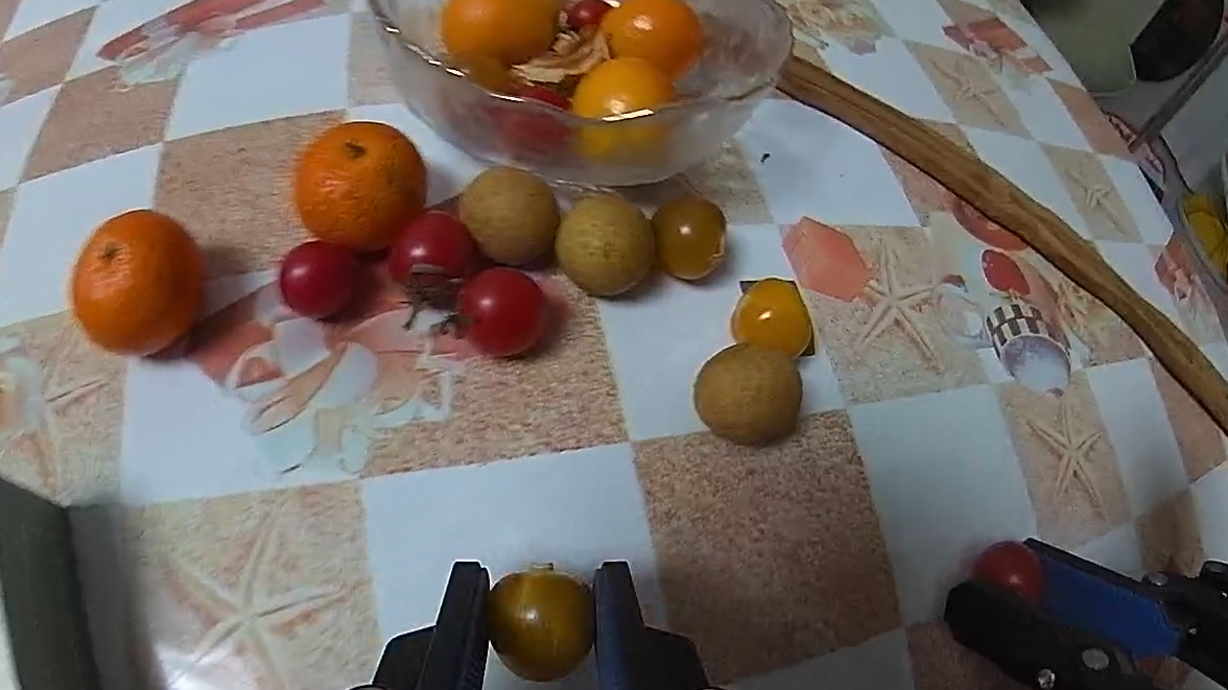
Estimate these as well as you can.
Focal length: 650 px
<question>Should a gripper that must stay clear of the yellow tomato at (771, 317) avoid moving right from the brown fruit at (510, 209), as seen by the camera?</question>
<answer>yes</answer>
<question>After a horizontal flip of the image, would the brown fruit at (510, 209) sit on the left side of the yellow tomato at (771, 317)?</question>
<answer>no</answer>
